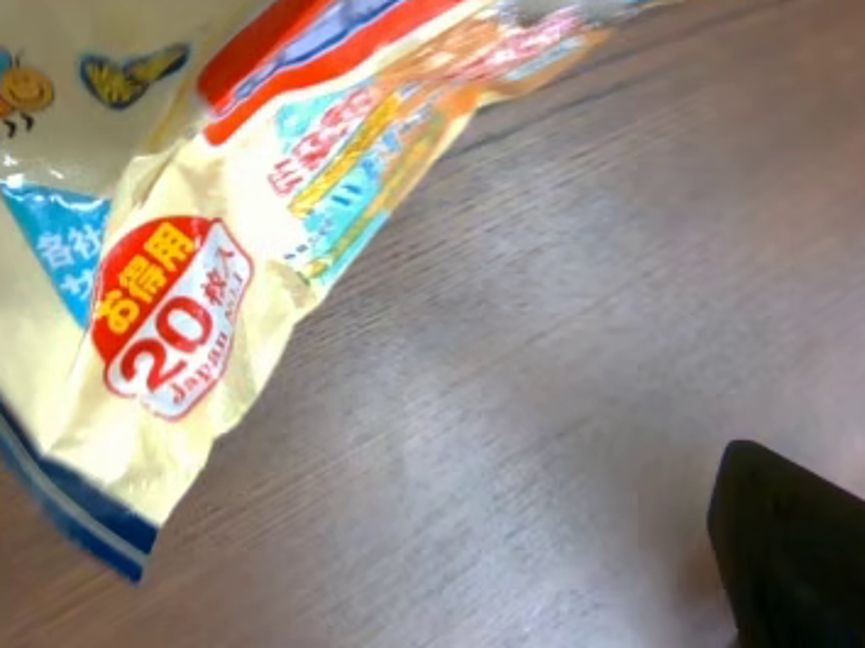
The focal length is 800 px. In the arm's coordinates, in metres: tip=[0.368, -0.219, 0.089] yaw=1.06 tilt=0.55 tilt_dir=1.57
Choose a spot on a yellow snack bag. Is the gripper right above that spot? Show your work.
Yellow snack bag: pixel (94, 106)
Where the gripper would land: (188, 352)
Gap right in the picture ≈ -0.016 m
Gap up in the picture ≈ 0.043 m
Picture right, in the arm's axes = (cos(yaw), sin(yaw)) = (cos(1.06), sin(1.06)) = (0.489, 0.872)
Picture up, in the arm's axes = (-sin(yaw), cos(yaw)) = (-0.872, 0.489)
Move = gap right · picture right + gap up · picture up = -0.016 · (0.489, 0.872) + 0.043 · (-0.872, 0.489) = (-0.045, 0.007) m
Goal = tip + move = (0.368, -0.219) + (-0.045, 0.007) = (0.323, -0.212) m
Length of the move = √((-0.045)² + 0.007²) = 0.046 m
Lined up (within 0.02 m)? 0.046 ≥ 0.02, so no
